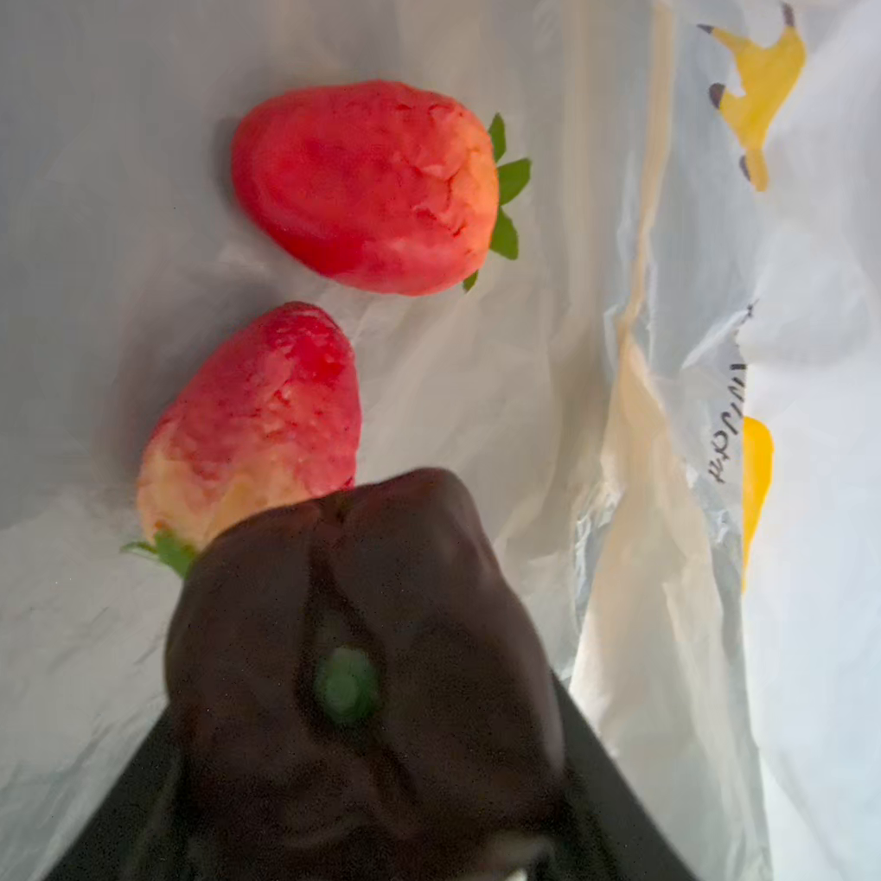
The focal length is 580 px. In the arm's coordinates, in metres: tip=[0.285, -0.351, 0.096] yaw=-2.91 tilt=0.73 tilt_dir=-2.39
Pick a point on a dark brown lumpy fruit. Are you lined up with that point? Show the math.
Dark brown lumpy fruit: pixel (365, 680)
Going straight down, the gripper lands at: (362, 710)
Gap right in the image: about -0.012 m
Gap up in the image: about 0.018 m
Image right, in the arm's axes = (cos(yaw), sin(yaw)) = (cos(-2.91), sin(-2.91)) = (-0.973, -0.230)
Image up, in the arm's axes = (-sin(yaw), cos(yaw)) = (0.230, -0.973)
Move = gap right * image right + gap up * image up = -0.012 * (-0.973, -0.230) + 0.018 * (0.230, -0.973) = (0.016, -0.015) m
Target = tip + move = (0.285, -0.351) + (0.016, -0.015) = (0.301, -0.366) m
Length of the move = sqrt(0.016^2 + (-0.015)^2) = 0.022 m
Lined up (within 0.02 m)? 0.022 >= 0.02, so no
